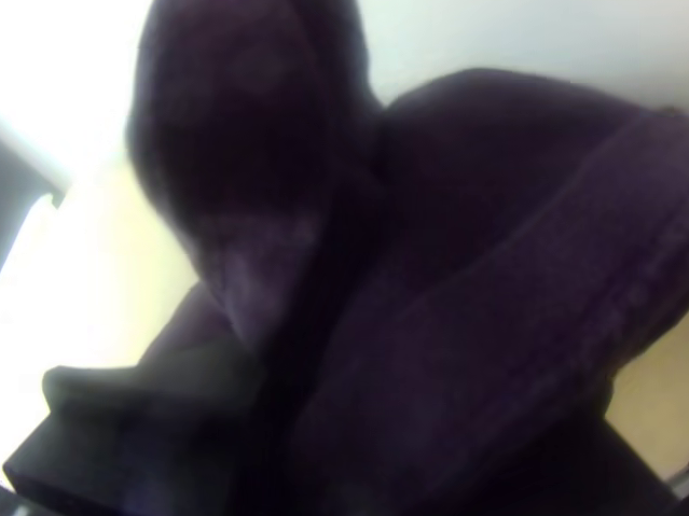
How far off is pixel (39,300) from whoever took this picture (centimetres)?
47.5 centimetres.

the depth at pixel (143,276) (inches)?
14.2 inches.

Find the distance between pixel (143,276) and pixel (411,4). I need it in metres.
0.397 metres.

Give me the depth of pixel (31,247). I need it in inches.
23.7 inches.

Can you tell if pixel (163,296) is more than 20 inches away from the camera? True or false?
False.

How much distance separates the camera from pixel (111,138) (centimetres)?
69.1 centimetres.

